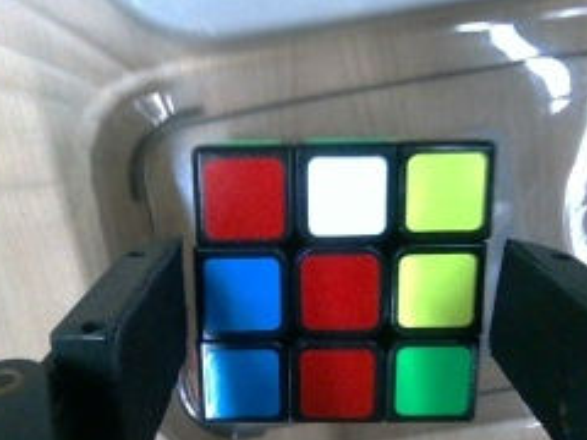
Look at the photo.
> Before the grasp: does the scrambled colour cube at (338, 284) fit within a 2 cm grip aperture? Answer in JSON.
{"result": false}
